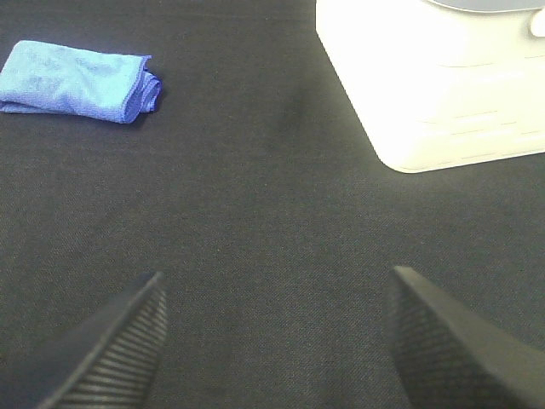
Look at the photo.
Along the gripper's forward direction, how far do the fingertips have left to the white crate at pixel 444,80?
About 23.6 cm.
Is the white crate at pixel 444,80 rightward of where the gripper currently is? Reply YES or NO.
YES.
